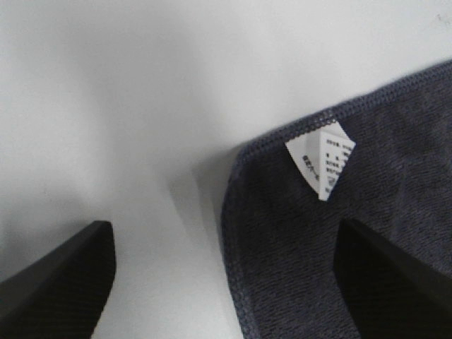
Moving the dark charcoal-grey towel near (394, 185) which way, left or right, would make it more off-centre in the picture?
right
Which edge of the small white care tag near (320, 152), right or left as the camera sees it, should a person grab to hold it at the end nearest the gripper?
left
